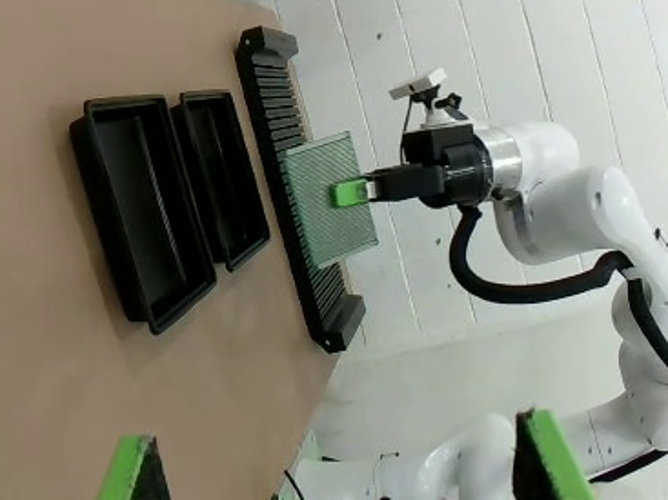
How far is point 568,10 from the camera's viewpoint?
187.6cm

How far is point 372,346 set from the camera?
2175 mm

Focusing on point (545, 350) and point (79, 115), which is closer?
point (79, 115)

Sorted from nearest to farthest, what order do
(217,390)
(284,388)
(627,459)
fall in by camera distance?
1. (217,390)
2. (284,388)
3. (627,459)

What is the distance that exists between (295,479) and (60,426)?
0.74 meters

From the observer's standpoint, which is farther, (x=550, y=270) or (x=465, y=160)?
(x=550, y=270)

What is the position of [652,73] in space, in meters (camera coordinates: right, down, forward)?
(1.005, -0.556, 1.865)

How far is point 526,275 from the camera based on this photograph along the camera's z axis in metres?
2.04

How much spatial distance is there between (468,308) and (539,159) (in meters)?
1.41

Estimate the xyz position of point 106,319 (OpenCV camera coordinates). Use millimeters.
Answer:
(-174, 53, 483)

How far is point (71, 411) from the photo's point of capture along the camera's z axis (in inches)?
16.49

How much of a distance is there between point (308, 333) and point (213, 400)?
31.8 cm

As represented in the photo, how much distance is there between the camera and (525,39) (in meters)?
1.93

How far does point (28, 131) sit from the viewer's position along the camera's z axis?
0.43 metres

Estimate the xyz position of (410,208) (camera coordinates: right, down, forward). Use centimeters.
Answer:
(24.0, -13.2, 206.4)

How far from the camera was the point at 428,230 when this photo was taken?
2.07 metres

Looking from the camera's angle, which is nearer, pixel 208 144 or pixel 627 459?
pixel 208 144

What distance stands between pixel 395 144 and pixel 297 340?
1.31 meters

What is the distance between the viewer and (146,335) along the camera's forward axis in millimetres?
533

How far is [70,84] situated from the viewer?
48.7 centimetres

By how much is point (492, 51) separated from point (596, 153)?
1.516ft

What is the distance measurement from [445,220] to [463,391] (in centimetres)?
56.5

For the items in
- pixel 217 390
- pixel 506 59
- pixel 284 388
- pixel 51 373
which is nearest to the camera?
pixel 51 373
